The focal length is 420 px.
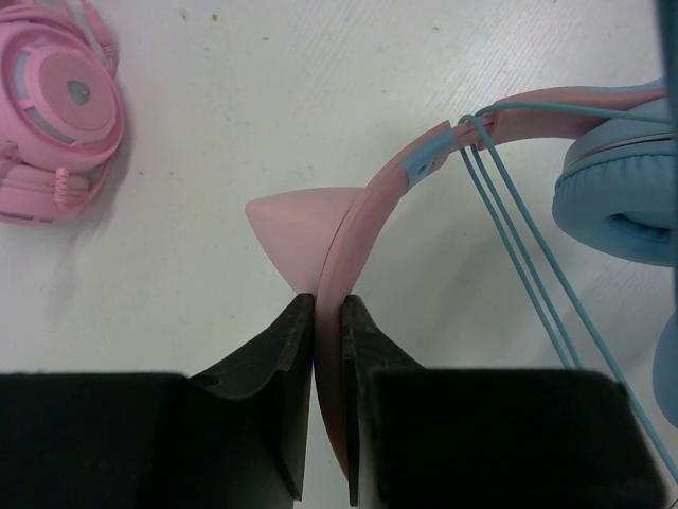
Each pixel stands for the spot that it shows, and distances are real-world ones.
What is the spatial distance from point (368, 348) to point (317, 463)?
0.292m

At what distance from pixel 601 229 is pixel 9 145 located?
33.8cm

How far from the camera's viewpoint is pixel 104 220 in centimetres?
36.1

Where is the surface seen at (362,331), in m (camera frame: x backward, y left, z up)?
(-0.107, -0.005, -0.018)

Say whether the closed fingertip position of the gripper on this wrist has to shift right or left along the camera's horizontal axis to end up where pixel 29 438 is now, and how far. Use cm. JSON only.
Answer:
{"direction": "left", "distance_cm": 1.8}

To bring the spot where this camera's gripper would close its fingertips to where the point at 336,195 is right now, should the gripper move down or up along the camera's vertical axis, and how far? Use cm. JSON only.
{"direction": "up", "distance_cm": 4.0}

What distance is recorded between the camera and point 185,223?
34.6cm

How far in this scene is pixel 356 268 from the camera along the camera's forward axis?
0.140 metres

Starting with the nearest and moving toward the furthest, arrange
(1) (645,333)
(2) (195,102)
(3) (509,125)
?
(3) (509,125)
(1) (645,333)
(2) (195,102)

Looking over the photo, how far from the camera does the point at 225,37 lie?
324mm

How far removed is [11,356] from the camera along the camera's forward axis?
15.54 inches

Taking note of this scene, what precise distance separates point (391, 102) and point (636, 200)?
204 mm

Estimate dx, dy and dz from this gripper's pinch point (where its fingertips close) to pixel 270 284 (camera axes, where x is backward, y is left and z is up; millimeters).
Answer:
(-187, 52, -4)

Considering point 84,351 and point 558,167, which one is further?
point 84,351

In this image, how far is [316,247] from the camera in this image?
14.7 centimetres

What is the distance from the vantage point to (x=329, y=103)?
314mm

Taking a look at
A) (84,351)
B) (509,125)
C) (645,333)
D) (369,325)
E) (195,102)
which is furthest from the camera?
(84,351)

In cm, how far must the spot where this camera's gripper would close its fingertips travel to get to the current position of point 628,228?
11.7

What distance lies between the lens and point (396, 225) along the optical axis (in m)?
0.313

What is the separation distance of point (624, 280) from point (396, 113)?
199 mm

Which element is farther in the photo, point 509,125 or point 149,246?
point 149,246

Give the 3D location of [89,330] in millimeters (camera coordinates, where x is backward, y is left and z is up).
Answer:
(-375, 231, -64)

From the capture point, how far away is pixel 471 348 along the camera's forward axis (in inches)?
12.22

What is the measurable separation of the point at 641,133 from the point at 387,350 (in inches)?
4.42

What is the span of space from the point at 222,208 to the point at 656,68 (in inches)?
12.72

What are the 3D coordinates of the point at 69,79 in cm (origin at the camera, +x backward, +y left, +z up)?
(-28.3, 18.8, 12.5)
